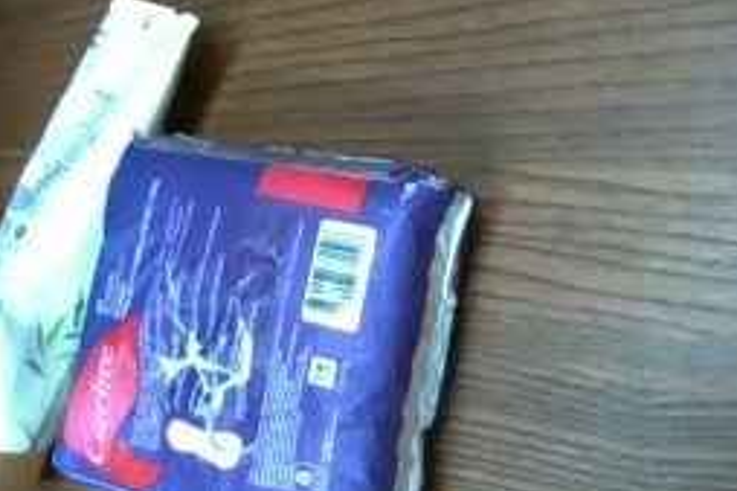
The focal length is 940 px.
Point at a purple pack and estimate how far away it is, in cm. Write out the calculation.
Location: (274, 280)
Endpoints: (87, 308), (439, 383)
Apparent size = sqrt((439 - 87)^2 + (383 - 308)^2) = 360 px
Physical size: about 12.5 cm
Depth = focal length * physical size / apparent size = 940 * 12.5 / 360 = 32.6 cm
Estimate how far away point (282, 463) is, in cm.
29.6
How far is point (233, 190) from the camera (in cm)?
31.0
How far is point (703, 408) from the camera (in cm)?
30.7
